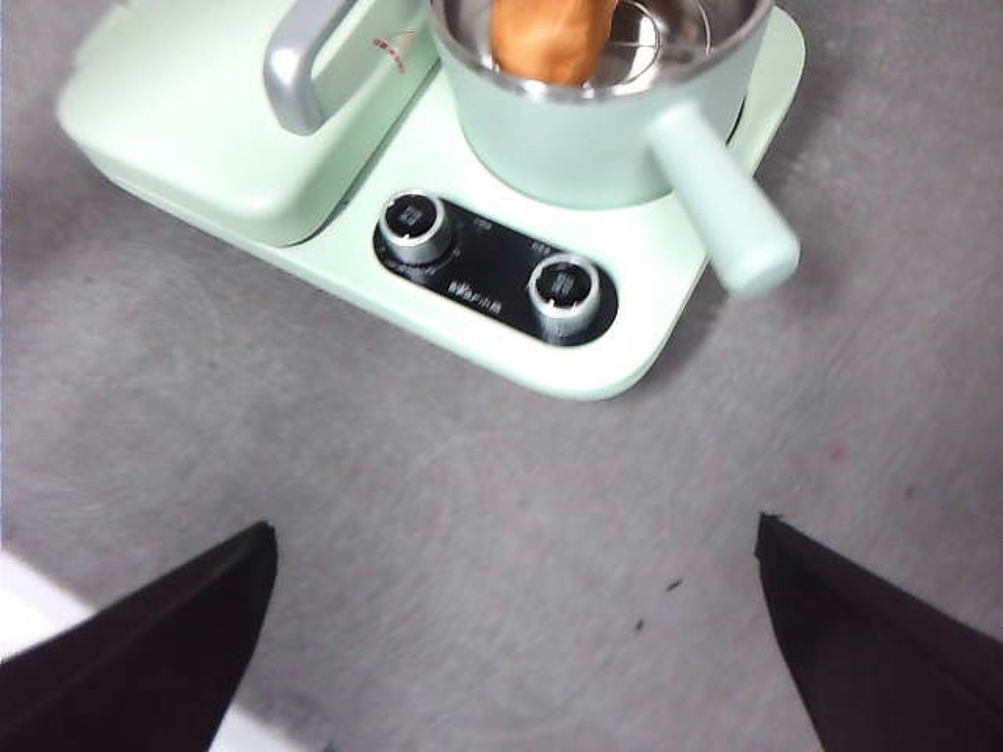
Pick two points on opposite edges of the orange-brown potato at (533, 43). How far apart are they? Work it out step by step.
Physical span ≈ 5.2 cm
Edges: (492, 43), (605, 43)
Span in the image = 605 - 492 = 113 px
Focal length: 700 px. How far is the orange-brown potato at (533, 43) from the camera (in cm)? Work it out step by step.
Distance = focal length × physical span / span in the image = 700 × 5.2 / 113 = 32.2 cm
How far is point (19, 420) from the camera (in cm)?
41.8
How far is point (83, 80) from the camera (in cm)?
38.7
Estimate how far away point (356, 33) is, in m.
0.363
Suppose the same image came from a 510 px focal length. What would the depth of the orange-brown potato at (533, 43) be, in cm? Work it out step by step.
Distance = focal length × physical span / span in the image = 510 × 5.2 / 113 = 23.5 cm
